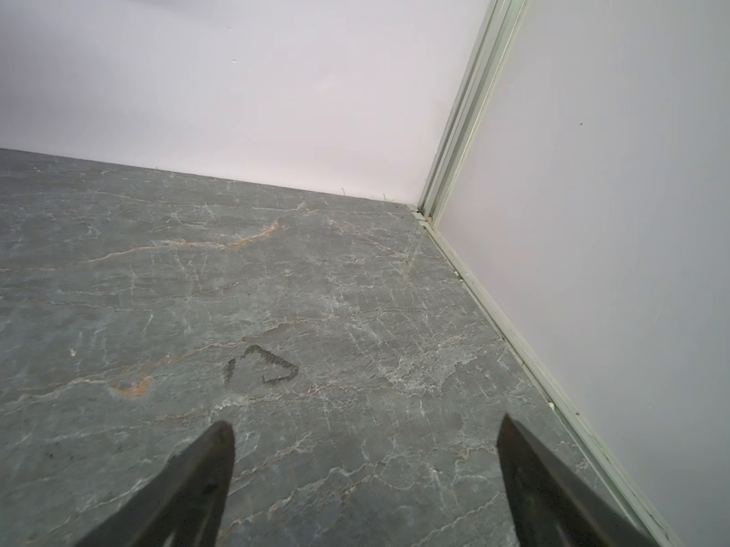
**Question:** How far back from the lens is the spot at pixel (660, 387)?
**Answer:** 268 millimetres

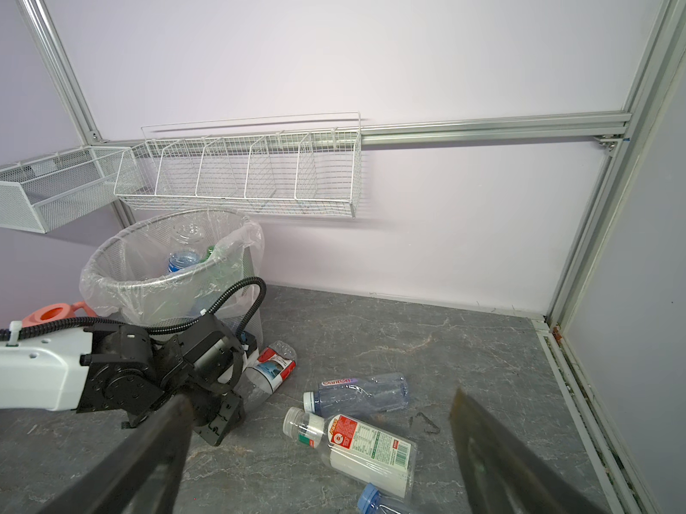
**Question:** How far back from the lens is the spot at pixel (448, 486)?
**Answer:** 439 millimetres

